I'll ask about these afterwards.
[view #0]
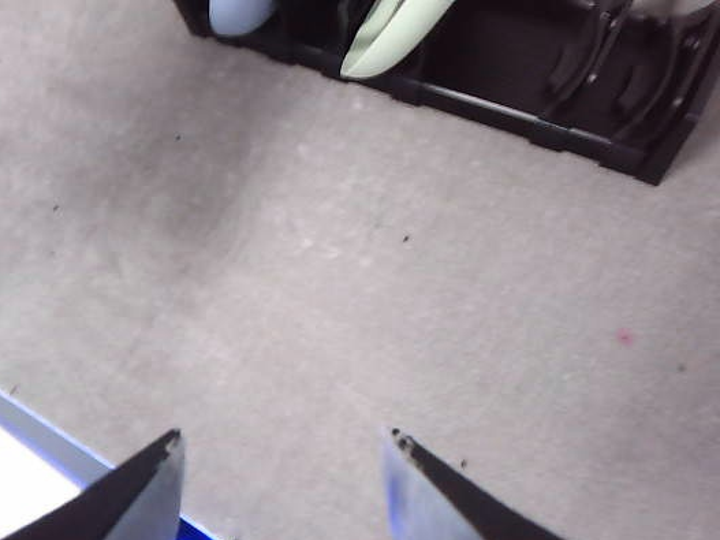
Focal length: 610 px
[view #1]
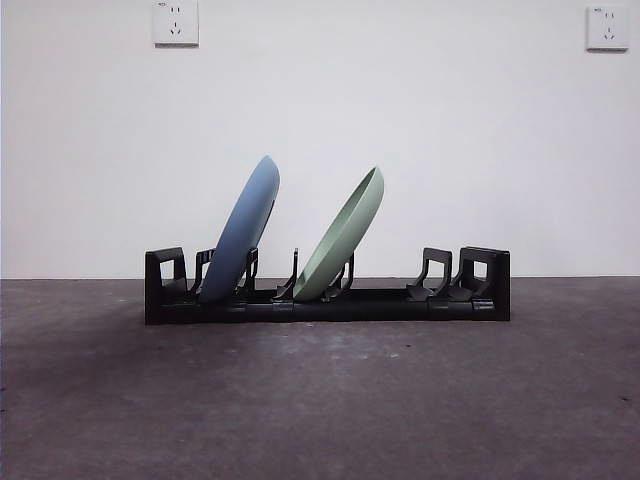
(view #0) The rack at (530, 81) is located 0.429 meters from the end effector's fingertips.
